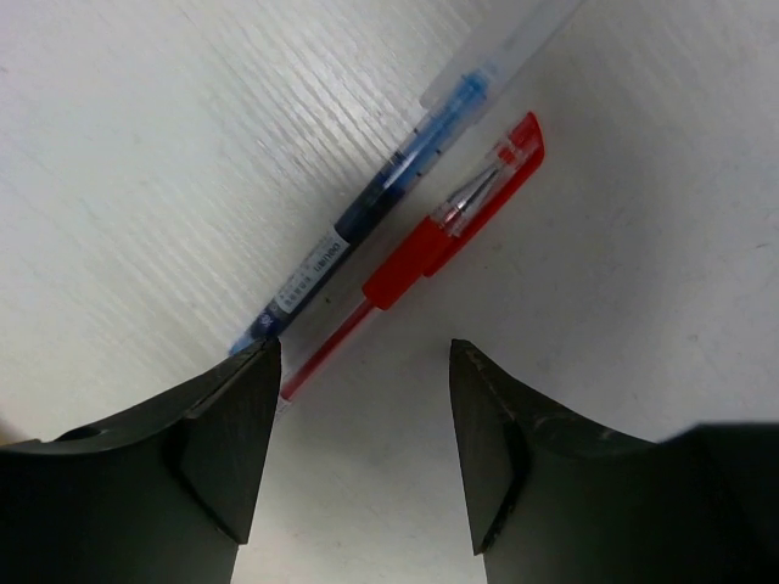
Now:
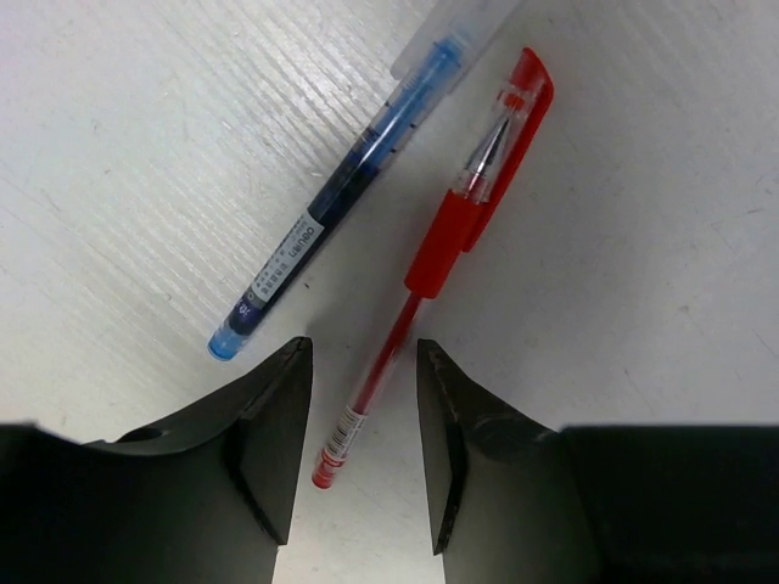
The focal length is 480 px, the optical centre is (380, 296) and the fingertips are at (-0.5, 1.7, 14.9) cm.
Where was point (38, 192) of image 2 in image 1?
[77, 200]
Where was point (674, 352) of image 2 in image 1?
[684, 380]
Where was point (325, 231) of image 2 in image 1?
[350, 248]
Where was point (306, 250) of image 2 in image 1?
[330, 265]
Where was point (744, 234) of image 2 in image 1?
[752, 267]
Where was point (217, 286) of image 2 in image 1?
[240, 297]
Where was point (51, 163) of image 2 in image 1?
[93, 173]
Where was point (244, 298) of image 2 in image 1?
[267, 309]
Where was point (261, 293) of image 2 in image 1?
[284, 305]
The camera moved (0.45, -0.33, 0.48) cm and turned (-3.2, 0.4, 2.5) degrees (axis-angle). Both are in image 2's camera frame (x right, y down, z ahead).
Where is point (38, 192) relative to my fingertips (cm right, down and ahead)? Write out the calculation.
Same point in image 1: (77, 200)
Lens distortion: small
Corrected for the turn = (77, 200) rotated by (3.2, -0.4, -2.5) degrees = (64, 185)
Shift in x = 64 − 38 = 26 px
Pixels from centre = 64 − 380 = -316 px
Depth = (focal length × move right − pixels from centre × move ahead) ÷ shift = (480 × 0.45 − (-316) × 0.48) ÷ 26 = (216 − (-151.68)) ÷ 26 = 367.68 ÷ 26 = 14.1 cm
Right of the camera ≈ -10.2 cm
Down from the camera ≈ -3.1 cm
From the fingertips = (right, down, depth) − fingertips = (-10.2, -3.1, 14.1) − (-0.5, 1.7, 14.9) = (-9.7, -4.8, -0.8) cm
If I closed now, would that point be between the fingertips? no
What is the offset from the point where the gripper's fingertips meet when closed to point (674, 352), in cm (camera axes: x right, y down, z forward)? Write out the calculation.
Same point in image 1: (684, 380)
Lens distortion: small
Corrected for the turn = (684, 380) rotated by (3.2, -0.4, -2.5) degrees = (680, 339)
Shift in y = 339 − 352 = -13 px
Pixels from centre = 339 − 296 = 43 px
Depth = (focal length × move down − pixels from centre × move ahead) ÷ shift = (480 × (-0.33) − 43 × 0.48) ÷ (-13) = (-158.4 − 20.64) ÷ (-13) = -179.04 ÷ (-13) = 13.8 cm
Right of the camera = (x − centre x) × depth ÷ focal length = (674 − 380) × 13.8 ÷ 480 = 8.5 cm
Down from the camera = (y − centre y) × depth ÷ focal length = (352 − 296) × 13.8 ÷ 480 = 1.6 cm
From the fingertips = (right, down, depth) − fingertips = (8.5, 1.6, 13.8) − (-0.5, 1.7, 14.9) = (9.0, -0.1, -1.1) cm
If I closed now, would that point be between the fingertips? no
